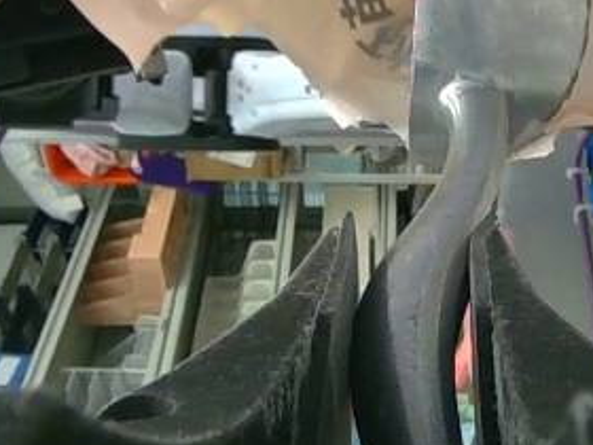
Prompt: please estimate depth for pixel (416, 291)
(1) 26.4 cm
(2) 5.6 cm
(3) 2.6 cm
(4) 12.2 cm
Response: 4

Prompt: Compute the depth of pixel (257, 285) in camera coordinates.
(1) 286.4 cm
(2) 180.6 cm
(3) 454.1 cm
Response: 1

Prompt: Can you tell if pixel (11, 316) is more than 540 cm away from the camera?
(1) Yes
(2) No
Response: 2

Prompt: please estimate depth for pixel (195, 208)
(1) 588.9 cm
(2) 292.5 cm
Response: 2

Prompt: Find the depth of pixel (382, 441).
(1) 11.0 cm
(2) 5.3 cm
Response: 1

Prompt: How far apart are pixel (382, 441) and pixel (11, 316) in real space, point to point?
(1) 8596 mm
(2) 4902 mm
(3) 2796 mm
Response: 3

